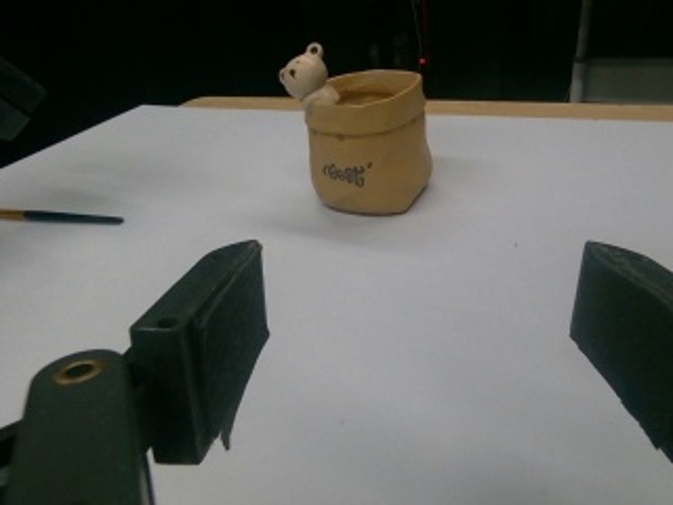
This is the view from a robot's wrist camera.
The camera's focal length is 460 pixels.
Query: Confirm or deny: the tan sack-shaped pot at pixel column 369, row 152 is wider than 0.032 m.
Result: Yep.
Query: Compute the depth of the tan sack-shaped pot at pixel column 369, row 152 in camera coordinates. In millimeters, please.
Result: 277 mm.
